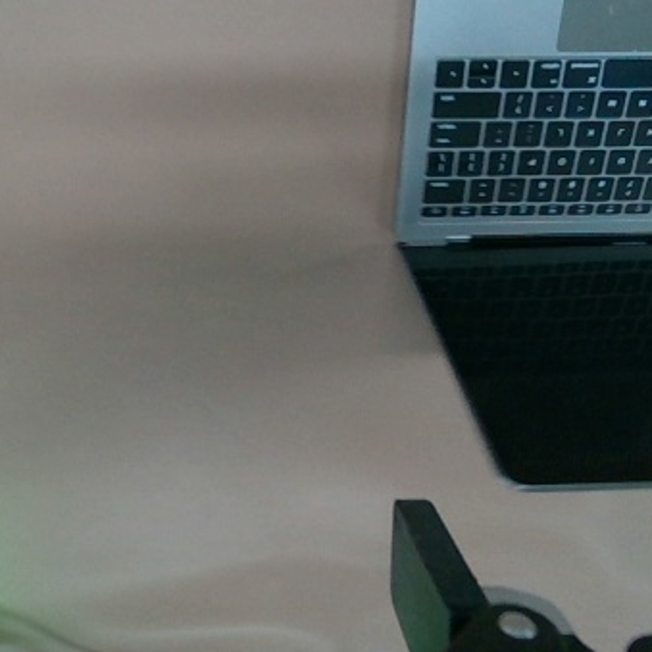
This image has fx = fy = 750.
How far across, left or right, is the laptop located at <616, 193> from the jaws?
=> right by 10.2 inches
Teleop check: in the wrist view, should I jog up or down to line up with the laptop located at <616, 193>, and how far?
=> up by 2.3 inches
